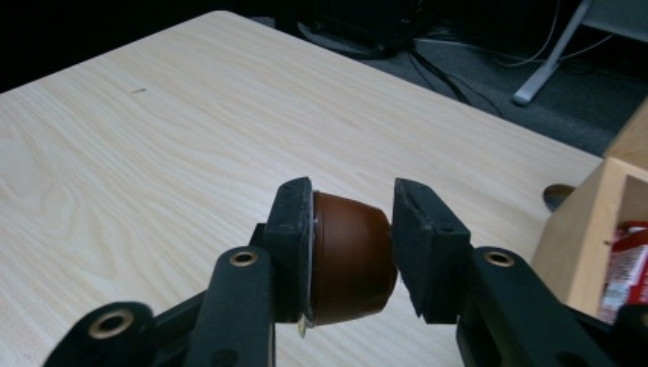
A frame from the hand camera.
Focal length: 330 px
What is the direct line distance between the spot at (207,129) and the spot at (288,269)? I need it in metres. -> 0.298 m
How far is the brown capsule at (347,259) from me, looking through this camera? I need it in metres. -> 0.092 m
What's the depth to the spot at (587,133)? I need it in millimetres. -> 1354 mm
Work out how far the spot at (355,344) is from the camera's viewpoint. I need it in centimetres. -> 20.9 cm
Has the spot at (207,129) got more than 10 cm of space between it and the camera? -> Yes
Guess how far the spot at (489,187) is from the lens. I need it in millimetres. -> 301 mm
